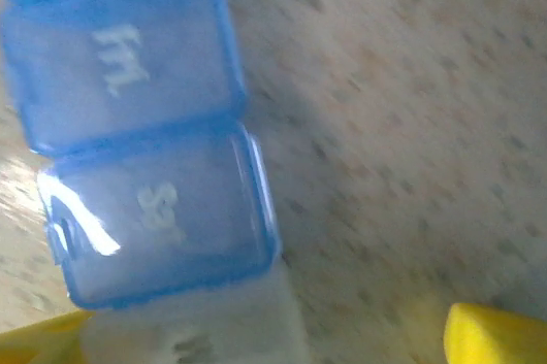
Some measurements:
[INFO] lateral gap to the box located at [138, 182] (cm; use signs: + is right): -3
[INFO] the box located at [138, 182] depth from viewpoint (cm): 8
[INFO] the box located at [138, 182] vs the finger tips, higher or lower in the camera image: higher
